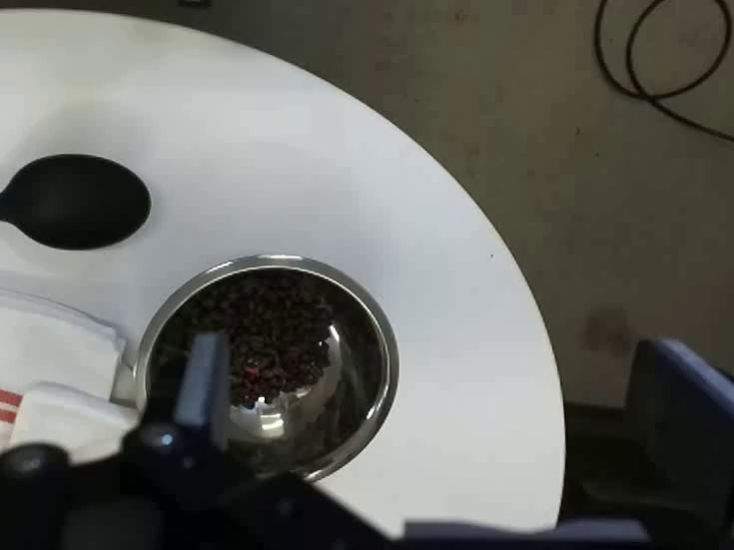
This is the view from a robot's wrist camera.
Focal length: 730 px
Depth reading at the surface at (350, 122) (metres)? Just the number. 0.57
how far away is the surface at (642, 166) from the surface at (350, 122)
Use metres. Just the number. 1.10
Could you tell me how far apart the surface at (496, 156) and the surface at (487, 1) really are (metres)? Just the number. 0.28
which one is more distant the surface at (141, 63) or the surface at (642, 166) surface at (642, 166)
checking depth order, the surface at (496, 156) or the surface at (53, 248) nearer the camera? surface at (53, 248)
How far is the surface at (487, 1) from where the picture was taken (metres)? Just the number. 1.32
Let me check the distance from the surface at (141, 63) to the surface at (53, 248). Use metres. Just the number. 0.15
